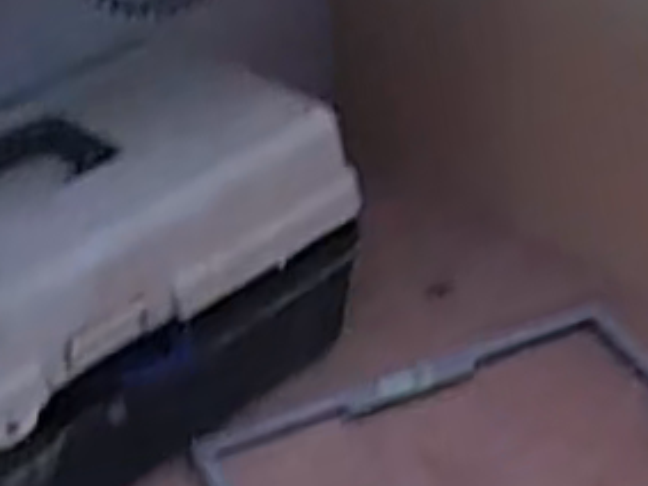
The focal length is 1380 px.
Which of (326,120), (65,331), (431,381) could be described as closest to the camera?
(65,331)

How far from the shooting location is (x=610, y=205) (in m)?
0.847

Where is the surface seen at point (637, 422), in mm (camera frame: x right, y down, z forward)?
(174, 100, 788)

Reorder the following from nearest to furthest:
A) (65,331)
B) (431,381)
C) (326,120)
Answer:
(65,331)
(326,120)
(431,381)

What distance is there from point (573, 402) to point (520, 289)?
96 millimetres

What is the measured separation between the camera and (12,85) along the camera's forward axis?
30.49 inches

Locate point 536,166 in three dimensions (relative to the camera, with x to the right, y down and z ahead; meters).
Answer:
(0.130, -0.047, 0.871)

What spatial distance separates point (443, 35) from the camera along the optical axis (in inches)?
34.23

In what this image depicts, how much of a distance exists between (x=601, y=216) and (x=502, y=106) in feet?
0.294

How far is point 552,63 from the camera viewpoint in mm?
833

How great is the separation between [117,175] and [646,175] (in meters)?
0.312

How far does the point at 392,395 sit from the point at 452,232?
14.7cm

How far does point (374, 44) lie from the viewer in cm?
90.8

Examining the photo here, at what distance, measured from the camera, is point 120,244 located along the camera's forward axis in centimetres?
66.4

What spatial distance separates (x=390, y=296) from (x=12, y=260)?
28.8cm

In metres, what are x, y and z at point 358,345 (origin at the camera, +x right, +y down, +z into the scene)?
(0.020, 0.061, 0.830)

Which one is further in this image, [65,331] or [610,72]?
[610,72]

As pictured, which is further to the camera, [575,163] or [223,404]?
[575,163]

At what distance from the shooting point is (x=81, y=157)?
2.402 feet

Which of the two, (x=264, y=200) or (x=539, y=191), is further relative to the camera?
(x=539, y=191)

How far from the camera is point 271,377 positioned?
30.94 inches

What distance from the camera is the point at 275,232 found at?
731mm

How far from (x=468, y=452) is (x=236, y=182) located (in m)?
0.208
